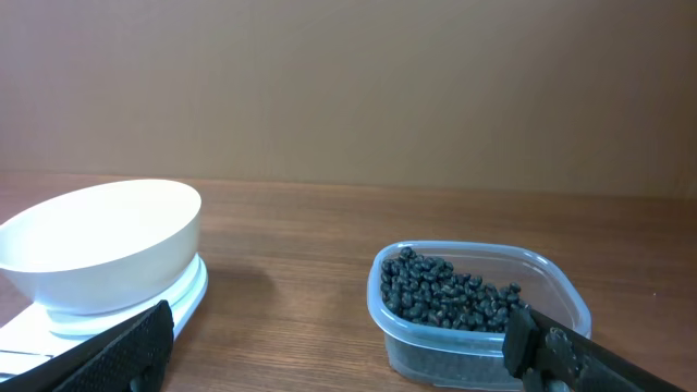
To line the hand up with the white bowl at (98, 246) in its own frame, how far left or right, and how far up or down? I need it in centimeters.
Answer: left by 26.3 cm; down by 13.3 cm
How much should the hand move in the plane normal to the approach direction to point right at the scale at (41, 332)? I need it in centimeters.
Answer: left by 26.2 cm; down by 16.2 cm
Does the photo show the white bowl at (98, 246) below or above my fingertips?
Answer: above
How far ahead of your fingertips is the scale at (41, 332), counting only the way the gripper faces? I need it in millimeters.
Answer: 151 mm
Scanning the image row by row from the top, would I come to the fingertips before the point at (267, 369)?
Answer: yes
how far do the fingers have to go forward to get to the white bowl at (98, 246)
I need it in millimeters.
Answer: 242 mm
